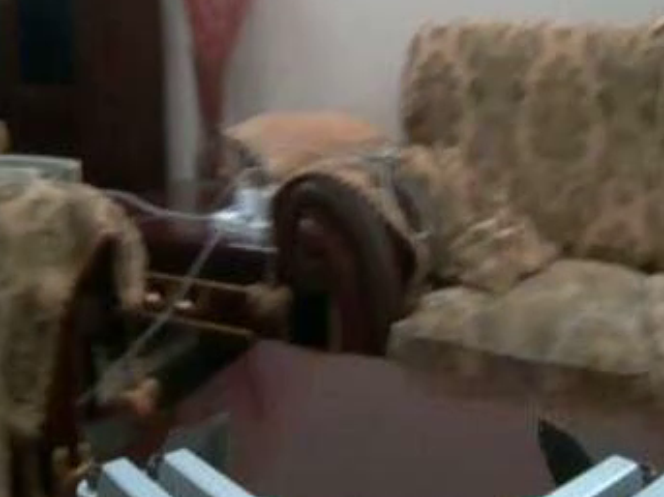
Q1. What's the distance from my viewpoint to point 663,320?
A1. 1.31 m.

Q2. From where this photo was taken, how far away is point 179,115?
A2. 2.73 m.

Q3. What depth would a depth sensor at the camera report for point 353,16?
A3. 2.33 m.

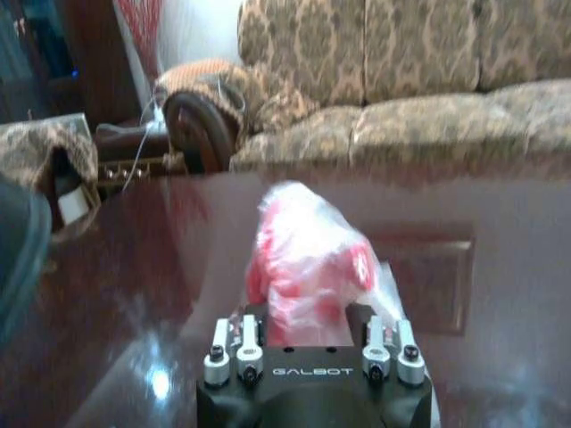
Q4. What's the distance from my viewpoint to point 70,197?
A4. 1.13 m.

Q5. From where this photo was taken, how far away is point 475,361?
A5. 0.28 m.

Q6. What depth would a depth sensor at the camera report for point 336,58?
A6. 1.58 m.

